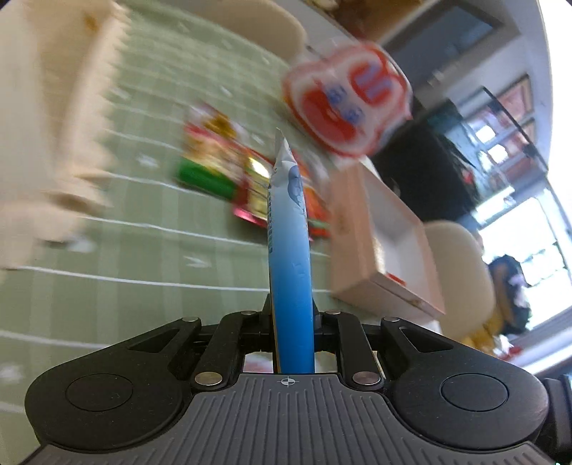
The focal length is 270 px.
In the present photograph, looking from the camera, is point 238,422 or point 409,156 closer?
point 238,422

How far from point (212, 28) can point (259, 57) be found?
127mm

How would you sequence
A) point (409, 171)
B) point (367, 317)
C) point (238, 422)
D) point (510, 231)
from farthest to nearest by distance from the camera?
point (510, 231)
point (409, 171)
point (367, 317)
point (238, 422)

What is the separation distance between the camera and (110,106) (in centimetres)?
21.6

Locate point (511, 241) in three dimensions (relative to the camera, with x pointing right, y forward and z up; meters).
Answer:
(3.527, 3.104, -0.089)

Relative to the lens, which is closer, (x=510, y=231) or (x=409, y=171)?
(x=409, y=171)

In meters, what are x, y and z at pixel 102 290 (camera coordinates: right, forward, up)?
(-0.127, 0.149, -0.037)

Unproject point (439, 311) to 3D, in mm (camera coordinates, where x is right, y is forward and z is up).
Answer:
(224, 337, -110)

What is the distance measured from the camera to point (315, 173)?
0.404m

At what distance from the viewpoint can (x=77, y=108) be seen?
0.577 ft

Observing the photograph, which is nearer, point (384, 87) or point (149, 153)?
point (149, 153)

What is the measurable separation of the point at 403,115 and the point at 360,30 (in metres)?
1.218

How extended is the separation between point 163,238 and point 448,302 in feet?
2.558

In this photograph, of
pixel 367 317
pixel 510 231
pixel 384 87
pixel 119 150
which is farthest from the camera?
pixel 510 231

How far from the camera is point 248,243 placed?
0.853 ft

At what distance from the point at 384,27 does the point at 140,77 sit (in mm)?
1433

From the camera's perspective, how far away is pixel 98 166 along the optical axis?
0.181m

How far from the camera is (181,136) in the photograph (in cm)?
26.6

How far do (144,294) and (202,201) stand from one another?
0.359 ft

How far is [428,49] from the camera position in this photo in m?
2.085

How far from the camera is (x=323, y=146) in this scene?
0.469 metres

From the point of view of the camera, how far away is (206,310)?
19.7 centimetres

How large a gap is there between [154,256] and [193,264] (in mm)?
34
